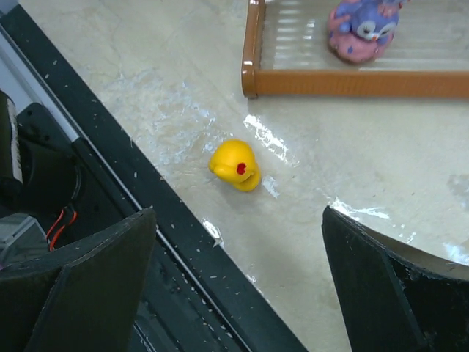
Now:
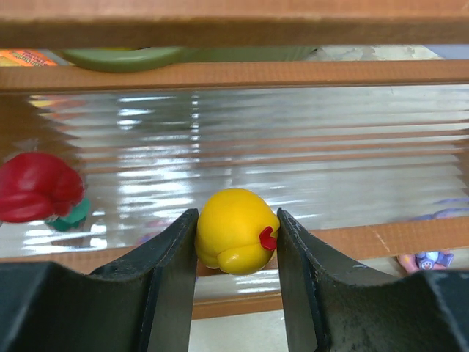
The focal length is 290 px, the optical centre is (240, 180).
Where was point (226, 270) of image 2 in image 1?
moved
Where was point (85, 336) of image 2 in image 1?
on the gripper
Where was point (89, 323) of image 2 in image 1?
on the gripper
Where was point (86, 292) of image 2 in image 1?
on the gripper
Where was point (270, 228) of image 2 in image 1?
moved
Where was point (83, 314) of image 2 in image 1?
on the gripper
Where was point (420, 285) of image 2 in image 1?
on the gripper
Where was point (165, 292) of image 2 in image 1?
on the gripper
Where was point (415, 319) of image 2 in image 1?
on the gripper
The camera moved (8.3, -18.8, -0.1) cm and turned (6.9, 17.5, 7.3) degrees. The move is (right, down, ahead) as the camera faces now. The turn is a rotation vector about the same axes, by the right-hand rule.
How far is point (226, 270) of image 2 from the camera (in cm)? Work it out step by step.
In image 1: it moved, so can't triangulate
Depth ≈ 11.1 cm
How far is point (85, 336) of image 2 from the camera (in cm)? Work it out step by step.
In image 1: it moves with the camera, so can't triangulate
Depth ≈ 4.7 cm
